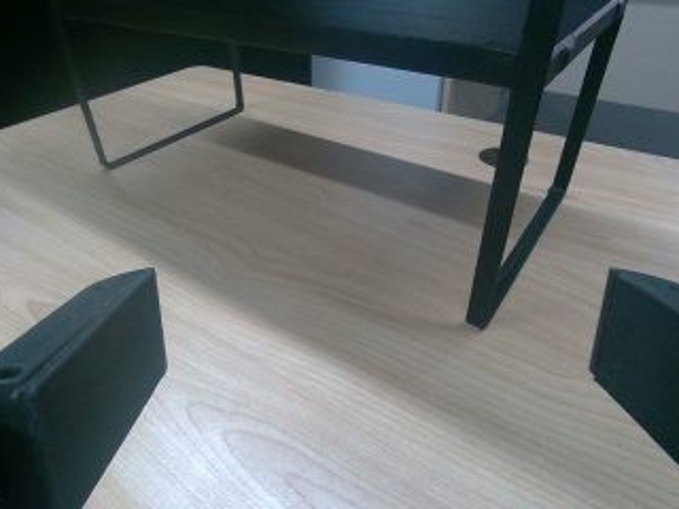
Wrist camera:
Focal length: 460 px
the spot at pixel (523, 276) camera range (millimetres): 373
the spot at pixel (289, 149) depth (from camera) (millimetres): 587
the spot at pixel (1, 474) depth estimate (millimetres): 60
the spot at pixel (215, 459) z distance from camera (millimetres): 255
camera-to-spot at pixel (478, 179) distance (millimetres): 507
